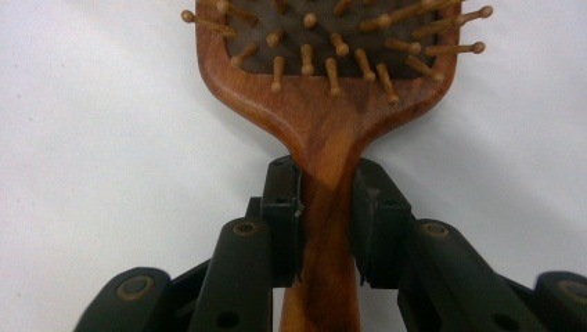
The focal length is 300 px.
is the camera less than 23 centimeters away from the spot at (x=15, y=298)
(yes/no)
yes
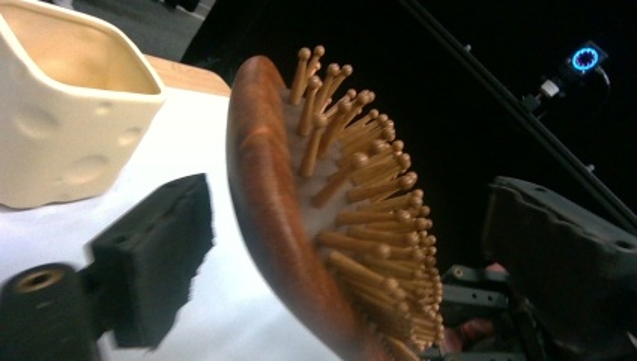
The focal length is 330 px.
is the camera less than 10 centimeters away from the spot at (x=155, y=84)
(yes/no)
no
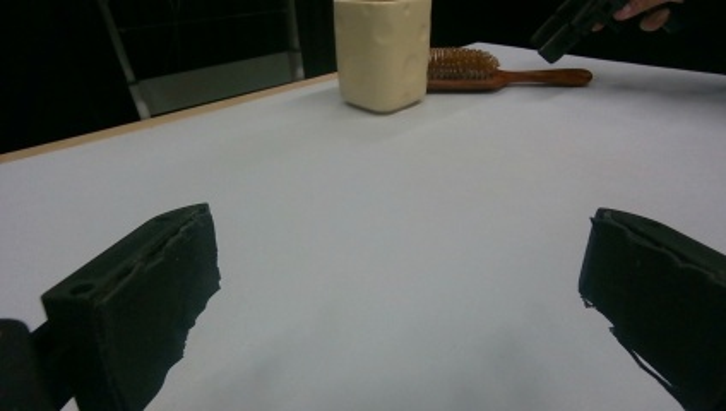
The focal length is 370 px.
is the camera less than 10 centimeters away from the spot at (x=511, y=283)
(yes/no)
no
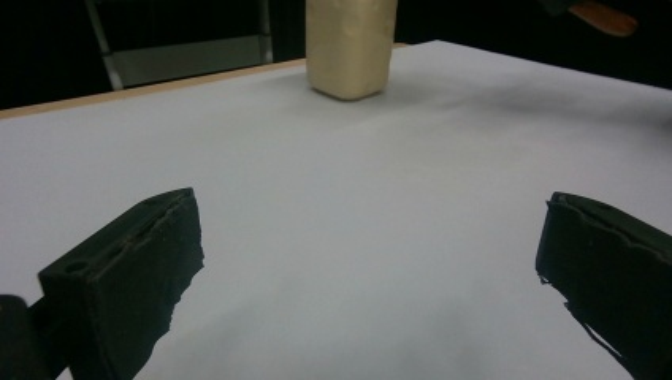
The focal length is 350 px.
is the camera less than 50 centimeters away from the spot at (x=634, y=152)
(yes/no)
yes
